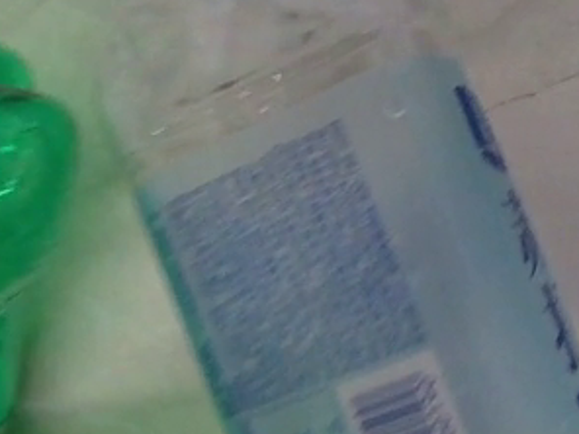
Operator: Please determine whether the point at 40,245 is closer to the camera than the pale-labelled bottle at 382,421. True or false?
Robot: false
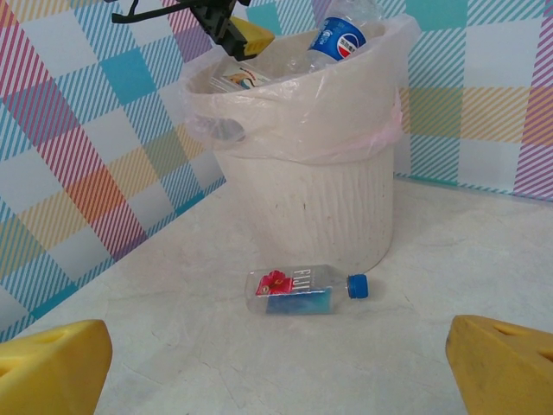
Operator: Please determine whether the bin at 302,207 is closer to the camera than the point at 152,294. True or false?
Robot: true
